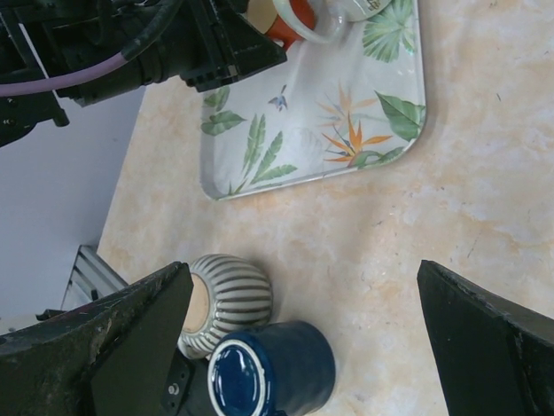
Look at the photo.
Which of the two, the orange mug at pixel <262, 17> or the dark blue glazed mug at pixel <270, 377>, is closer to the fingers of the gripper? It's the dark blue glazed mug that's closer.
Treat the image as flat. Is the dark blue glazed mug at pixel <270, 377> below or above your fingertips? In the image, the dark blue glazed mug at pixel <270, 377> is below the fingertips.
